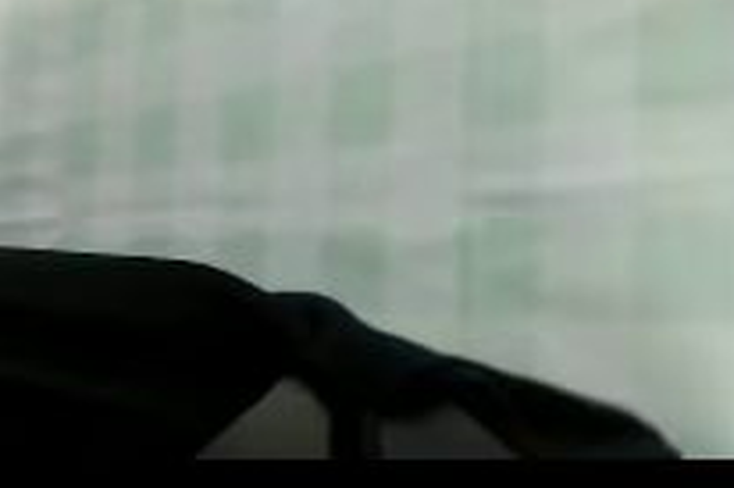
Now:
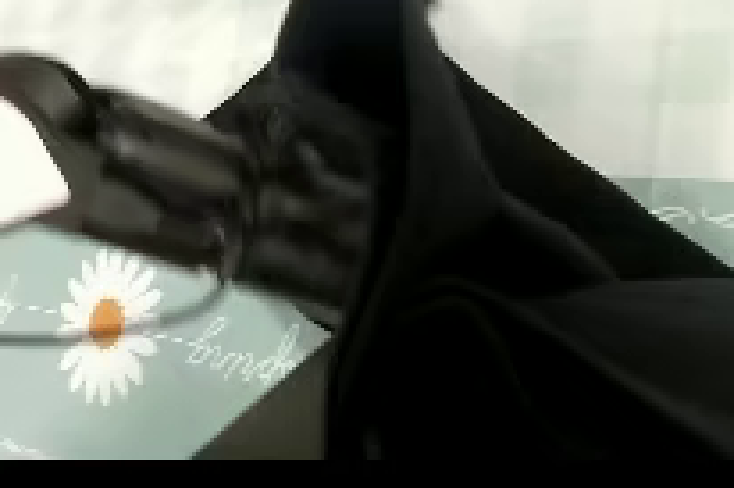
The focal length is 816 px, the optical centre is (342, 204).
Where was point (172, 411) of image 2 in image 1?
out of view
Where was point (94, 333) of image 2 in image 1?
out of view
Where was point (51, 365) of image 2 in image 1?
out of view
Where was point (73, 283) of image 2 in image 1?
out of view
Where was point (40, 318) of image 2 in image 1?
out of view
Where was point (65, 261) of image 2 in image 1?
out of view
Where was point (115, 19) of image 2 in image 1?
out of view
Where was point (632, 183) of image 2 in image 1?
out of view
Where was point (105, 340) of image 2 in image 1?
out of view
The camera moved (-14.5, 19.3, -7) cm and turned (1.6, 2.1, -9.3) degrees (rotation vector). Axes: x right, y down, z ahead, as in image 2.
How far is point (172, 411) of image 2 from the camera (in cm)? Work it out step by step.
Same point in image 1: out of view, so can't triangulate
Depth ≈ 58.2 cm
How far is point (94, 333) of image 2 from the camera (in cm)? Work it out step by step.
Same point in image 1: out of view, so can't triangulate
Depth ≈ 64.4 cm
